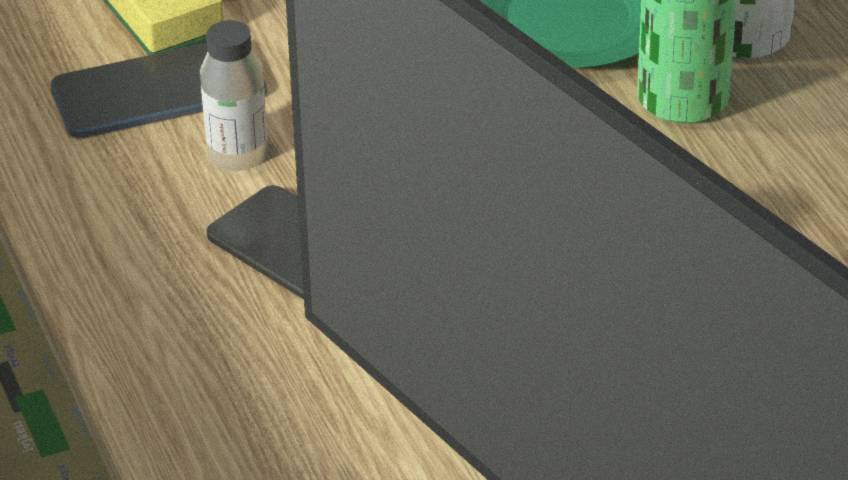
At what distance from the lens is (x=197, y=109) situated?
194.0 centimetres

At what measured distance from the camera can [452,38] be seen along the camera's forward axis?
1364mm

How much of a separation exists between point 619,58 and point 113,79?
36.5 cm

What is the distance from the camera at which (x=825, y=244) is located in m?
1.82

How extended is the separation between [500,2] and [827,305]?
860mm

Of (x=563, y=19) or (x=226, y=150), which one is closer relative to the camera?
(x=226, y=150)

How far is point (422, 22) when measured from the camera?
1.38 metres

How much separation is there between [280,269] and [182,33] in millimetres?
266

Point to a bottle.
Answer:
(233, 98)

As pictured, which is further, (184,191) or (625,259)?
(184,191)

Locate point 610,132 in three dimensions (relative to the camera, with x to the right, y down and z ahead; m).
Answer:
(0.088, -0.051, 1.283)

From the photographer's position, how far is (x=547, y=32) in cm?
200.2

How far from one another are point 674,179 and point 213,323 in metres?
0.58

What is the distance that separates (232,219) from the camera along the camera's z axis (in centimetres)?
184.1

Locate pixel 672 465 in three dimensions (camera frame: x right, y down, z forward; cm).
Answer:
(12.5, 11.3, 136.7)

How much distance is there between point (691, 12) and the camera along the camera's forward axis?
6.084ft

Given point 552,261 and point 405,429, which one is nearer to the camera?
point 552,261

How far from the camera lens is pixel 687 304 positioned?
129.2 cm
